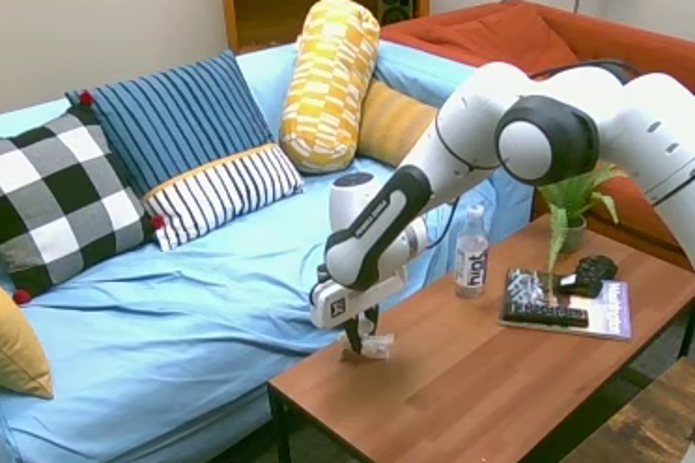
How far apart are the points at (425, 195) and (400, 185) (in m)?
0.037
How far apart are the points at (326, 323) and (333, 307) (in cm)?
3.2
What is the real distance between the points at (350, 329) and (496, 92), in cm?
57.4
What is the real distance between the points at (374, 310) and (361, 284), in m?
0.244
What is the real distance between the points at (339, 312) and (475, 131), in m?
0.466
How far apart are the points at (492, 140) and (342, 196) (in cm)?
32.3
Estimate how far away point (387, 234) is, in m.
1.048
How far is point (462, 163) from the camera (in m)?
0.976
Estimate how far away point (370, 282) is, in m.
1.114
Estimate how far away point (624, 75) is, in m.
0.900
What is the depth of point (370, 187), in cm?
118.1
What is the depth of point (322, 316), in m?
1.259
